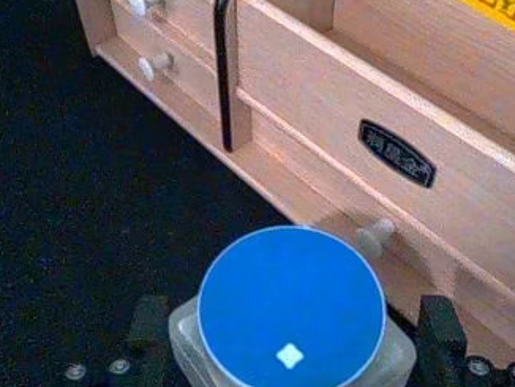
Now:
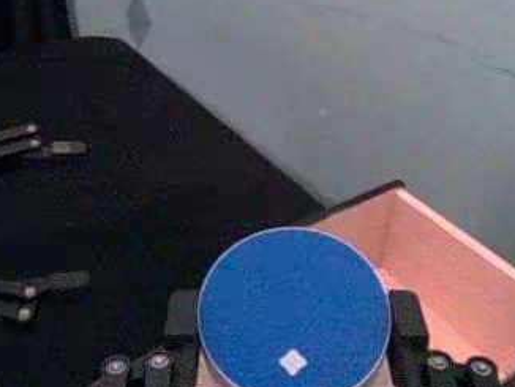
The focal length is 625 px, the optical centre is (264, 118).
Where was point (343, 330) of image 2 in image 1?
moved
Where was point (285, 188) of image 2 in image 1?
out of view
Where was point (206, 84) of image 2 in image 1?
out of view
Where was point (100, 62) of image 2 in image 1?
out of view
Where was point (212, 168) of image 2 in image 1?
out of view
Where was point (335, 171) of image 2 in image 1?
out of view
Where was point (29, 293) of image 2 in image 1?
out of view
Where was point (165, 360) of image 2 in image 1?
on the gripper
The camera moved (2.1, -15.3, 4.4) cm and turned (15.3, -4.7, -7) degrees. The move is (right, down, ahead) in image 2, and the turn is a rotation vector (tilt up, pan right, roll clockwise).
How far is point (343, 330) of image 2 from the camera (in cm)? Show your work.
In image 1: it moved, so can't triangulate
Estimated depth ~ 14.7 cm
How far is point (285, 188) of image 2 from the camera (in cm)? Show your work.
In image 1: out of view, so can't triangulate
Estimated depth ~ 55.3 cm
